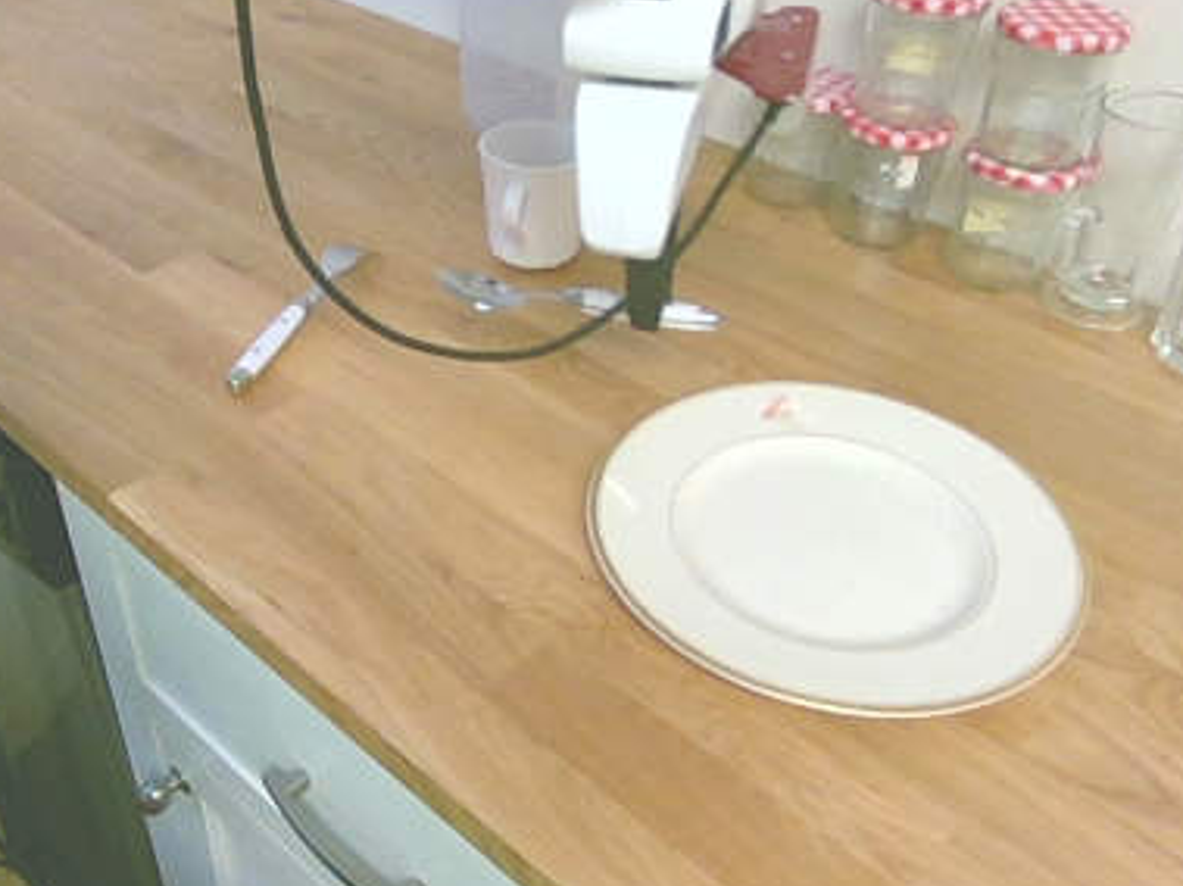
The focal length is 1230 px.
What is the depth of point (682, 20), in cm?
50.7
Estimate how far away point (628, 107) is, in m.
0.520
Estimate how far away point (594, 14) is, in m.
0.516
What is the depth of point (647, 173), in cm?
52.8
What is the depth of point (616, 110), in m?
0.521
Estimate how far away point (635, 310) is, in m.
0.676
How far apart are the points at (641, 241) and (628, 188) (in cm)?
2.6
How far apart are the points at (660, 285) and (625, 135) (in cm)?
14.6
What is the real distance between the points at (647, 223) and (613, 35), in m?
0.080
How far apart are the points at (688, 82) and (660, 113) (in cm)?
1.9
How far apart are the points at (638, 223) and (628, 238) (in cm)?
0.9
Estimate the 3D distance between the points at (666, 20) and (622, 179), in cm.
6.7
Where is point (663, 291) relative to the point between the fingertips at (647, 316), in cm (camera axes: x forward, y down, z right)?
-3.0, -1.0, 0.4
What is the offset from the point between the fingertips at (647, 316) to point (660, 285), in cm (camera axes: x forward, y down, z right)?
-3.3, -1.3, 0.2
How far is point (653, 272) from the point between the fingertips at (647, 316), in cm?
4.2
